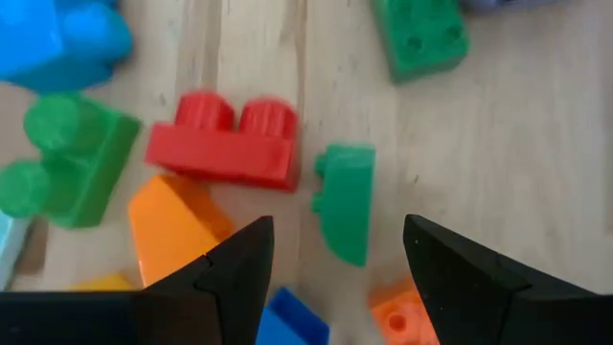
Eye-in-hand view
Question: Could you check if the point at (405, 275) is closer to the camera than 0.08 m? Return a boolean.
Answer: False

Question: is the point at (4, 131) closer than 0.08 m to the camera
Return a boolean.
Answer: False

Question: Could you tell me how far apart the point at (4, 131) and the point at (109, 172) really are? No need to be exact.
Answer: About 0.08 m

